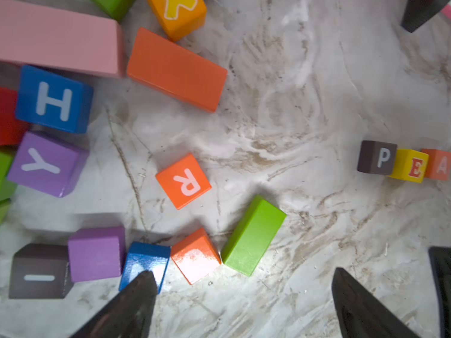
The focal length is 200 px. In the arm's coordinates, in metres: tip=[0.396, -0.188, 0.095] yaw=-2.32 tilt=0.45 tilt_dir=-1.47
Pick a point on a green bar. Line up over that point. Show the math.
Green bar: at (253, 234)
Spot straight below the gripper: (215, 214)
Gap right in the picture ≈ 0.028 m
Gap up in the picture ≈ -0.014 m
Picture right, in the arm's axes = (cos(yaw), sin(yaw)) = (cos(-2.32), sin(-2.32)) = (-0.681, -0.732)
Picture up, in the arm's axes = (-sin(yaw), cos(yaw)) = (0.732, -0.681)
Move = gap right · picture right + gap up · picture up = 0.028 · (-0.681, -0.732) + (-0.014) · (0.732, -0.681) = (-0.029, -0.011) m
Target = tip + move = (0.396, -0.188) + (-0.029, -0.011) = (0.367, -0.199) m
Length of the move = √((-0.029)² + (-0.011)²) = 0.031 m
Lined up to begin with (within 0.02 m)? 0.031 ≥ 0.02, so no
